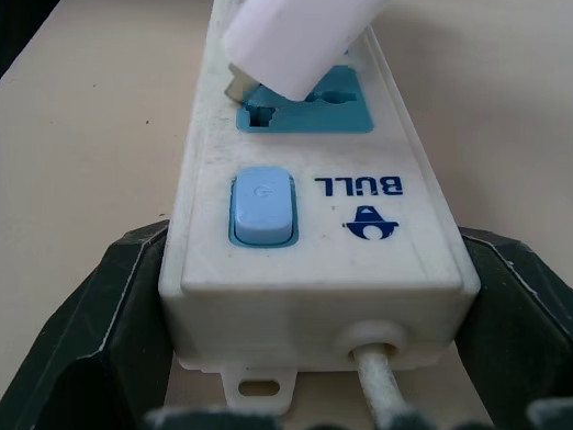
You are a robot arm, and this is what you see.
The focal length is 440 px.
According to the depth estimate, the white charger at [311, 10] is 74 mm from the camera.
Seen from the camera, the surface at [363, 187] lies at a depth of 88 mm.
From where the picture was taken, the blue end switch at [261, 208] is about 78 mm away.
